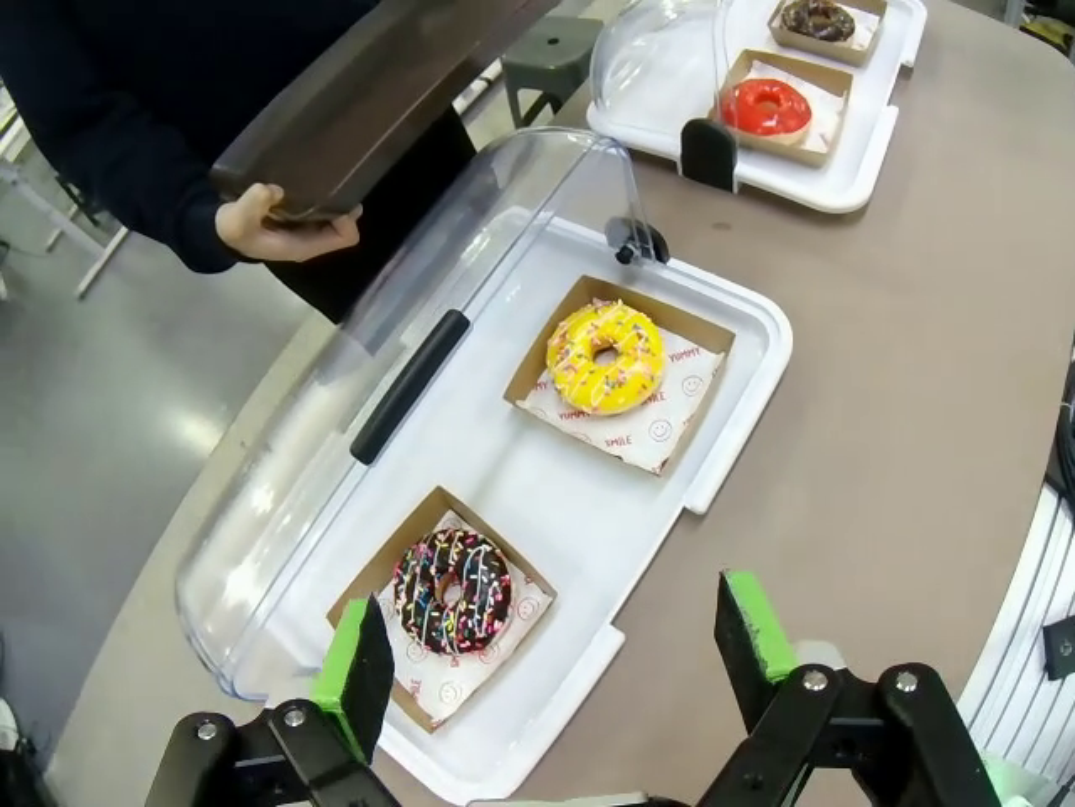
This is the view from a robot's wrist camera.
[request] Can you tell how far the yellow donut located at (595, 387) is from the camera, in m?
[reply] 0.456
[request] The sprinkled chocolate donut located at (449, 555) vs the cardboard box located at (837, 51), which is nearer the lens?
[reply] sprinkled chocolate donut
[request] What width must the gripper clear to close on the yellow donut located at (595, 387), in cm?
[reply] 9.0
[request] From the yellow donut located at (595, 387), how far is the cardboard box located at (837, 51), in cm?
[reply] 50.2
